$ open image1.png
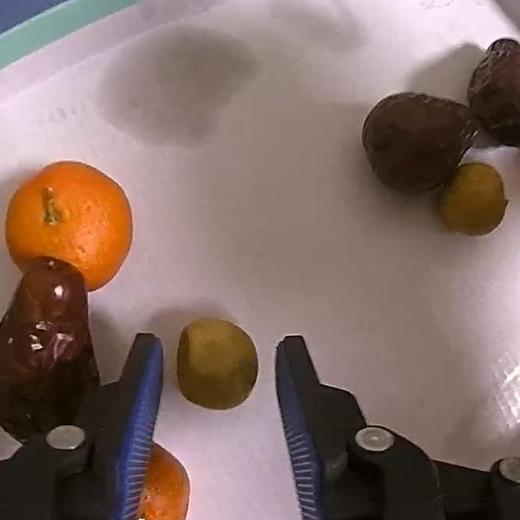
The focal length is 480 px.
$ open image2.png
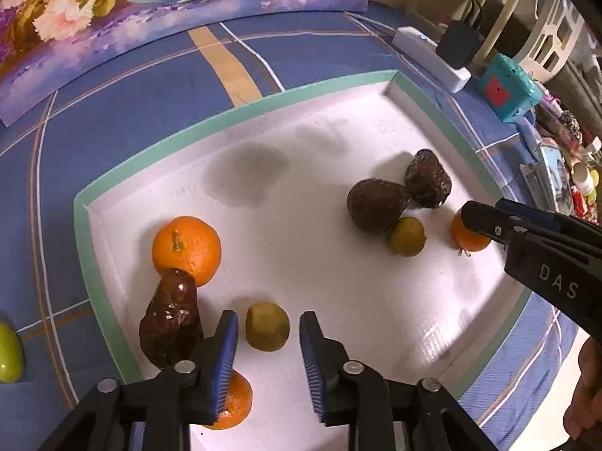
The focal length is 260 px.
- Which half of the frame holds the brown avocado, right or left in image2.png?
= left
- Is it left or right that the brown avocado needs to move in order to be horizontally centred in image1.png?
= right
